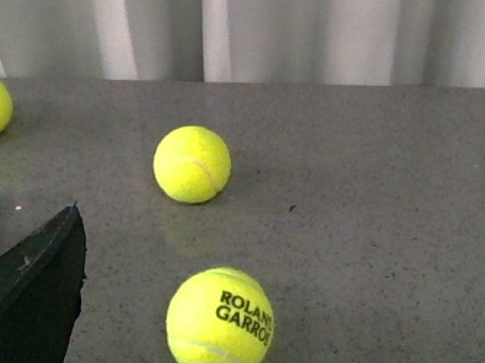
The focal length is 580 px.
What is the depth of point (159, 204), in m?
0.522
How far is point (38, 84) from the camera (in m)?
0.700
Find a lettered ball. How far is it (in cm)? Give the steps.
Location: (219, 314)
Edge pixels: (169, 342), (271, 308)
Size in the image = √((271 − 169)² + (342 − 308)²) = 108 px
True size ≈ 6.6 cm
Depth = focal length × true size ÷ size in the image = 580 × 6.6 ÷ 108 = 35.4 cm
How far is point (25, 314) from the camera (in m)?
0.080
